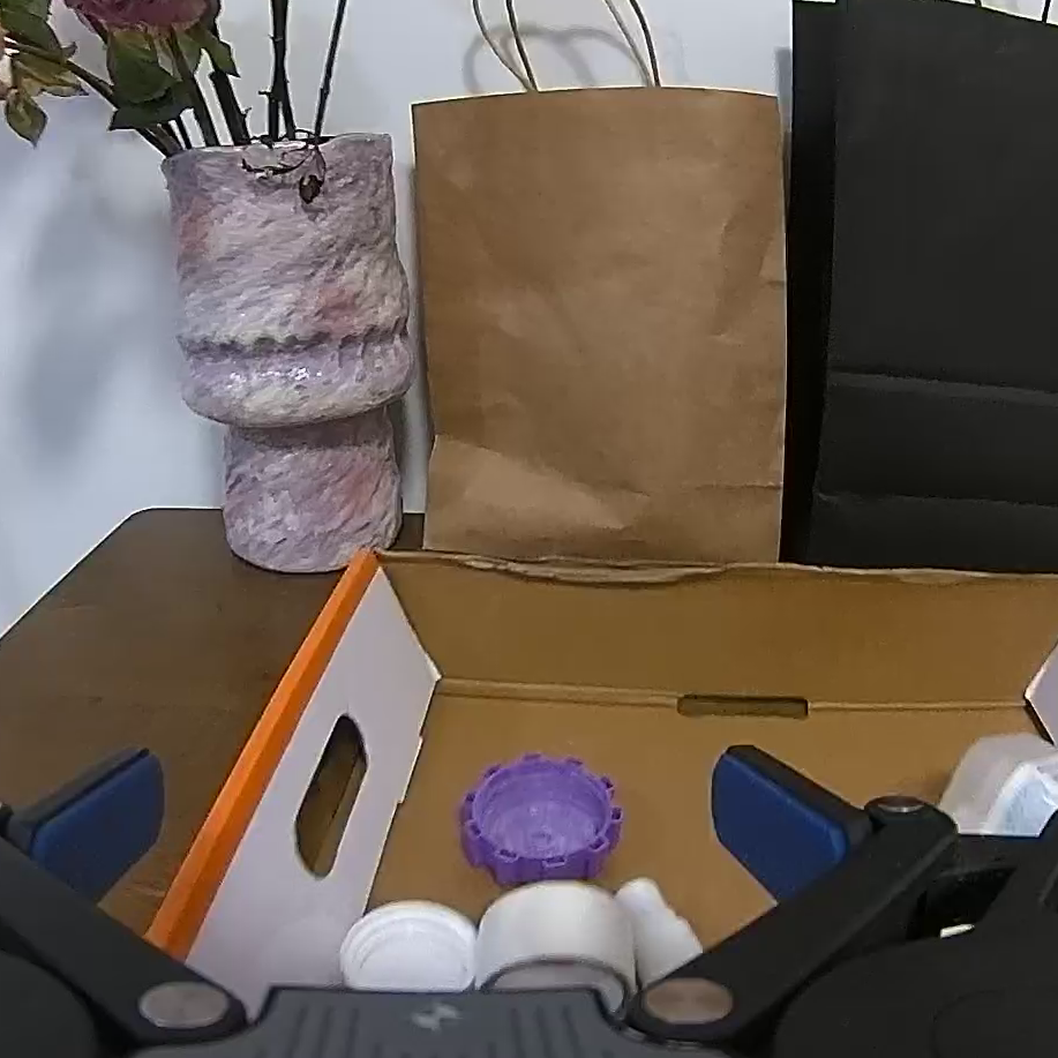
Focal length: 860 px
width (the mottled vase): 12.3 cm
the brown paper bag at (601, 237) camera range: 43.7 cm
